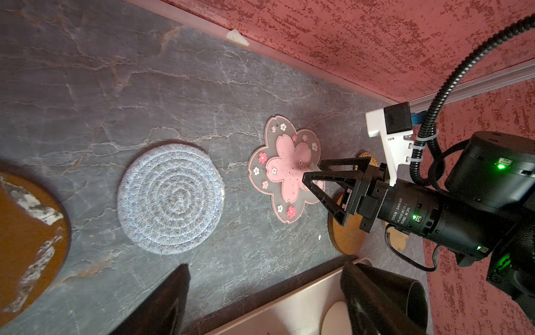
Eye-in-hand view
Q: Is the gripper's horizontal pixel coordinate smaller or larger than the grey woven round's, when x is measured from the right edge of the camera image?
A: smaller
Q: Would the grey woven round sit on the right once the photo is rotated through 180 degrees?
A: yes
